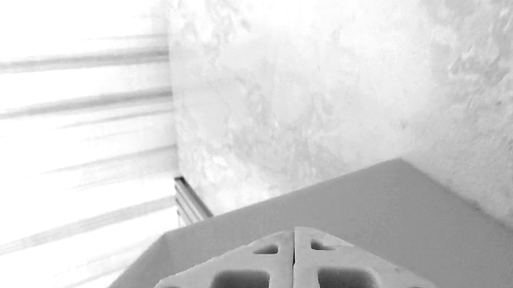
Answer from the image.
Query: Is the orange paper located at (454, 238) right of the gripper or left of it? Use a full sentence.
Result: Compared with the jaws, the orange paper located at (454, 238) is off to the right.
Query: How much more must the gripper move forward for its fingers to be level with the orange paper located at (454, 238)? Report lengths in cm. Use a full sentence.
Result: In the pointing direction, the distance still to close between the jaws and the orange paper located at (454, 238) is 5.4 centimetres.
